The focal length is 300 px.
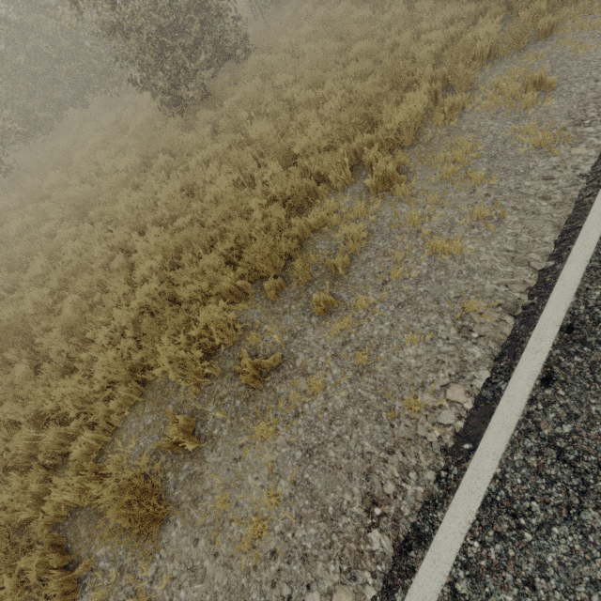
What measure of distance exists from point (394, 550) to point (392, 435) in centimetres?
88

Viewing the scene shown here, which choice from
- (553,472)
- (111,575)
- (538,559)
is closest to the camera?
(538,559)

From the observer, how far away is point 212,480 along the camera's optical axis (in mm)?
3258

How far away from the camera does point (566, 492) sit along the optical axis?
220 cm

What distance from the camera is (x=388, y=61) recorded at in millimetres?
6520

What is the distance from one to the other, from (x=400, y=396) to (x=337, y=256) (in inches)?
76.9

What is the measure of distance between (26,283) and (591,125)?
35.7 ft

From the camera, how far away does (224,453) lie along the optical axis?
3.38m

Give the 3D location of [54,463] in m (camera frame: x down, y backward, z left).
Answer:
(2.32, -4.27, 3.49)

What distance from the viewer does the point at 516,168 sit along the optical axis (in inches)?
172

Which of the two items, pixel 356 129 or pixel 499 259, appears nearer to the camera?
pixel 499 259

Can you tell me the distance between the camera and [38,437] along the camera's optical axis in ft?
14.7

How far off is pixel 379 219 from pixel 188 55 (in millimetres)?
9616

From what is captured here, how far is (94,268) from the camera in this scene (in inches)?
259

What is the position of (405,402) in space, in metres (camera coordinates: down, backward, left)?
(0.99, -2.92, -1.02)

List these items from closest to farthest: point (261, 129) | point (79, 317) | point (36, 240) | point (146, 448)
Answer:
point (146, 448)
point (79, 317)
point (261, 129)
point (36, 240)

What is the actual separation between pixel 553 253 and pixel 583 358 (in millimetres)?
1338

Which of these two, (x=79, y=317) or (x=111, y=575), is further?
(x=79, y=317)

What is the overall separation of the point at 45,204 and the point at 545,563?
520 inches

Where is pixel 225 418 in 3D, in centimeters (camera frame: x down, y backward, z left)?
(142, -362, 90)

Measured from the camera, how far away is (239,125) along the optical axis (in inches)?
326

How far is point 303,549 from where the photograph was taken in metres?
2.66

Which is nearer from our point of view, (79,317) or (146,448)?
(146,448)
